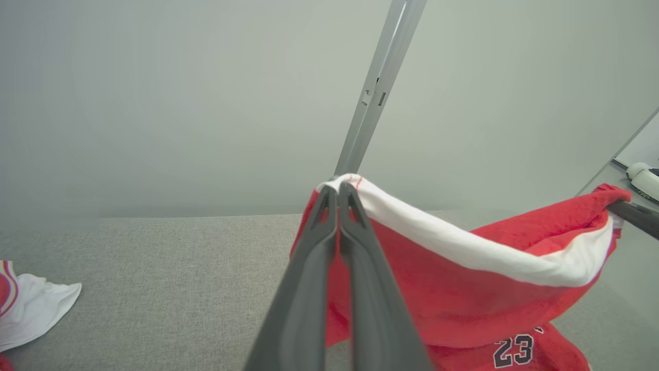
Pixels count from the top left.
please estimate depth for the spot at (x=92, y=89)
17 inches
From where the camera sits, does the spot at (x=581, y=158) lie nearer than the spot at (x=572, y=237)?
no
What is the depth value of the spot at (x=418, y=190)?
35 inches
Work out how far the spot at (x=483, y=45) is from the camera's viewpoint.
24 inches
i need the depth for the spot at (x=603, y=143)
38 inches
